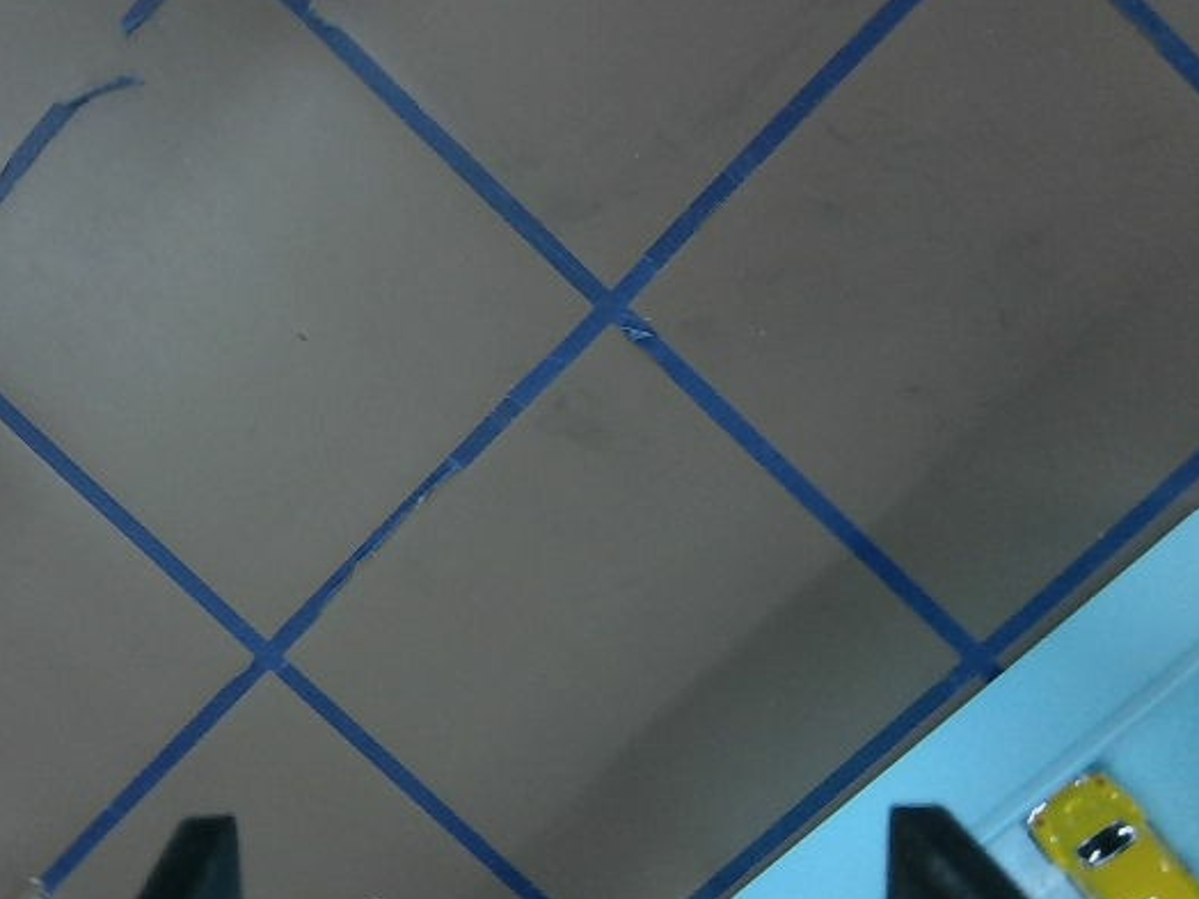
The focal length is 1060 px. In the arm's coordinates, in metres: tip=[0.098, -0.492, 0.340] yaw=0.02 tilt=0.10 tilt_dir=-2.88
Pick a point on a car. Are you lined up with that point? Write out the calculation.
Car: at (1092, 829)
Going straight down, the gripper lands at: (575, 488)
Gap right in the picture ~ 0.230 m
Gap up in the picture ~ -0.154 m
Picture right, in the arm's axes = (cos(yaw), sin(yaw)) = (cos(0.02), sin(0.02)) = (1.000, 0.020)
Picture up, in the arm's axes = (-sin(yaw), cos(yaw)) = (-0.020, 1.000)
Move = gap right * picture right + gap up * picture up = 0.230 * (1.000, 0.020) + (-0.154) * (-0.020, 1.000) = (0.233, -0.149) m
Target = tip + move = (0.098, -0.492) + (0.233, -0.149) = (0.331, -0.641) m
Distance to move = sqrt(0.233**2 + (-0.149)**2) = 0.277 m
Lined up (within 0.02 m)? 0.277 >= 0.02, so no
